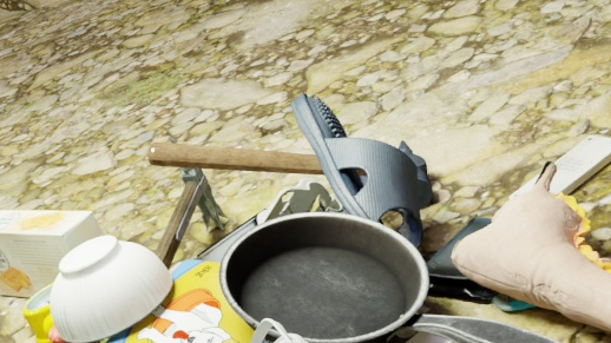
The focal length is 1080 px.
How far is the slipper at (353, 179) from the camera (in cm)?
112.7
